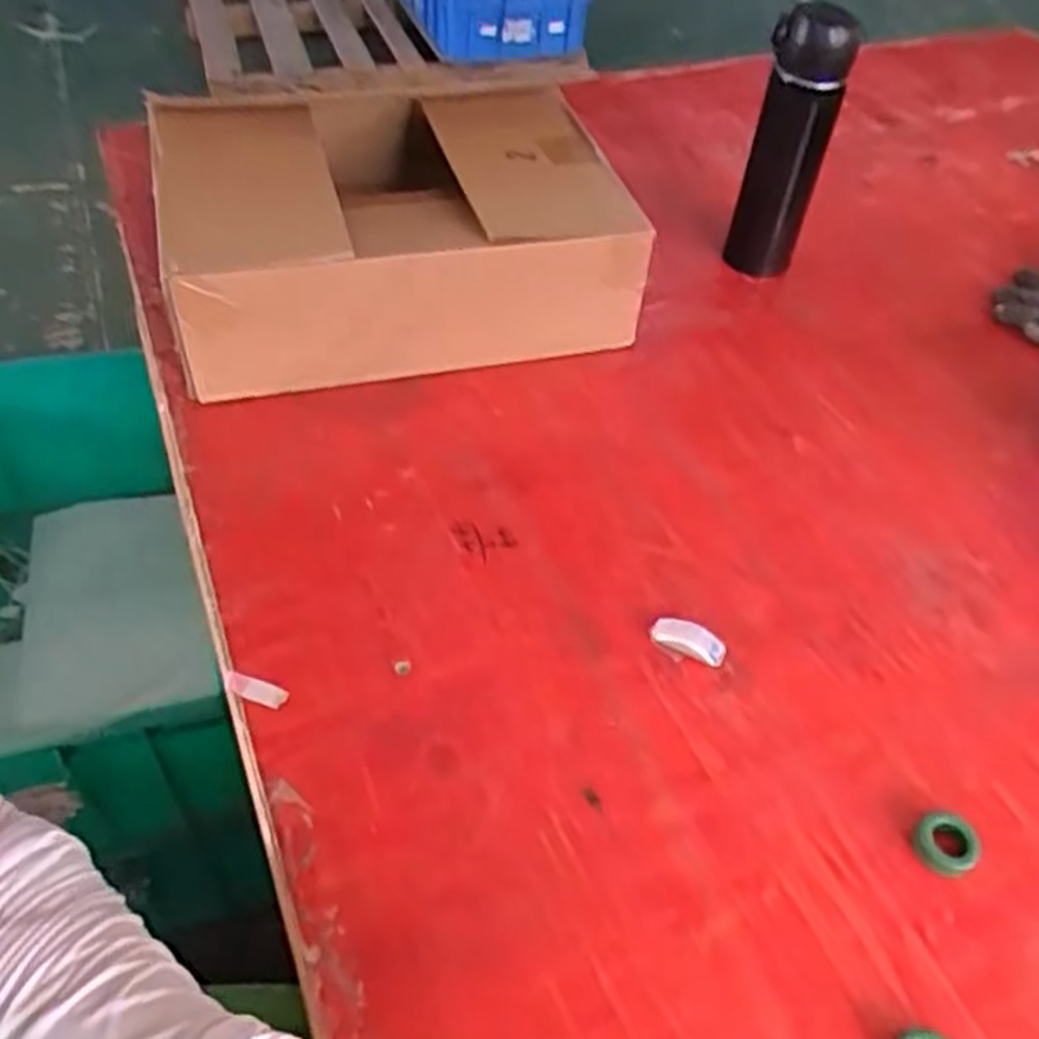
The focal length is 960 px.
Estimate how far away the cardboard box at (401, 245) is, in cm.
75.9
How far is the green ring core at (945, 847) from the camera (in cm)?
49.9
